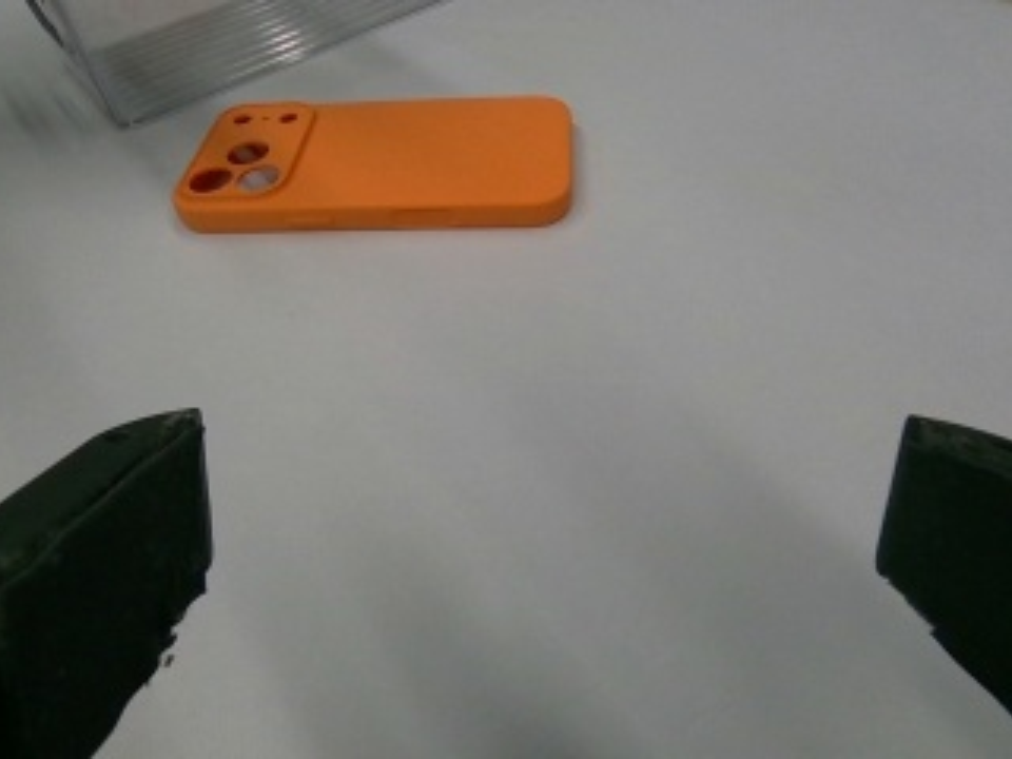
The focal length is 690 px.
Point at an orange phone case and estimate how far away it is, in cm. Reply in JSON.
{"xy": [415, 166], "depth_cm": 26.1}
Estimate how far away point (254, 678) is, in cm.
15.7
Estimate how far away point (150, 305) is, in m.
0.24
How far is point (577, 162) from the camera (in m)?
0.28
